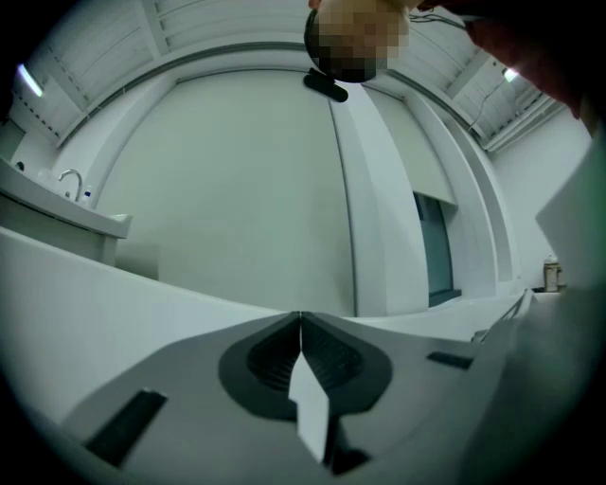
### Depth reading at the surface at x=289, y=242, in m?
0.543 m.

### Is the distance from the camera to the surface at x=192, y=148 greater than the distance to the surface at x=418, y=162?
Nope.

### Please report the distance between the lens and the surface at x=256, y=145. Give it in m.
0.573 m.

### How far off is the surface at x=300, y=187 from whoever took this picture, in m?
0.582 m.

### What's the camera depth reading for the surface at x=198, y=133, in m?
0.531 m.

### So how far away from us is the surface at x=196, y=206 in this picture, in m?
0.487 m.

